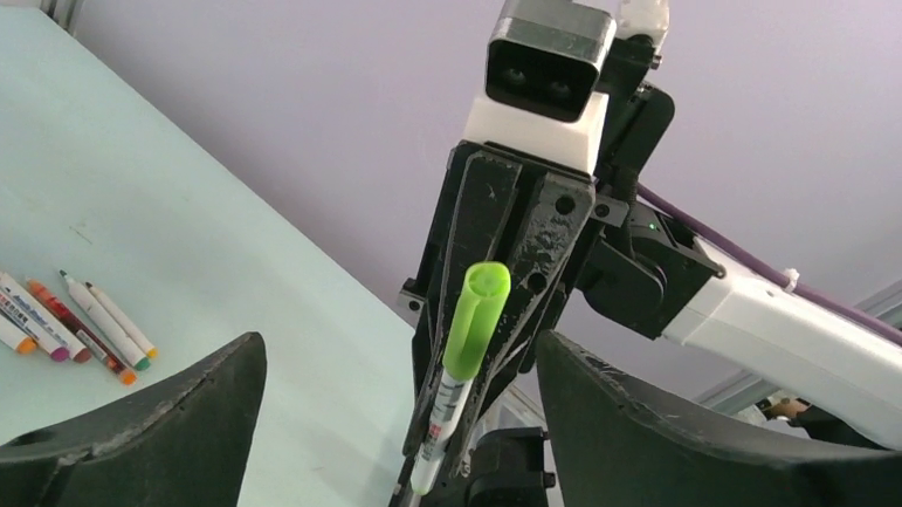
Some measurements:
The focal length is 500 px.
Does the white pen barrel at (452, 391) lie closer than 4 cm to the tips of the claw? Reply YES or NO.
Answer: YES
